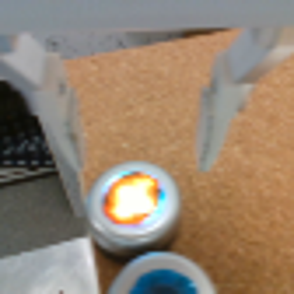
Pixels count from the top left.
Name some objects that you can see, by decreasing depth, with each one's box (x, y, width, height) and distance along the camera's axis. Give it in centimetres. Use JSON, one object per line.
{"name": "silver metal tin", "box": [88, 161, 90, 95], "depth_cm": 24.4}
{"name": "white and blue container", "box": [108, 252, 109, 42], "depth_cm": 22.4}

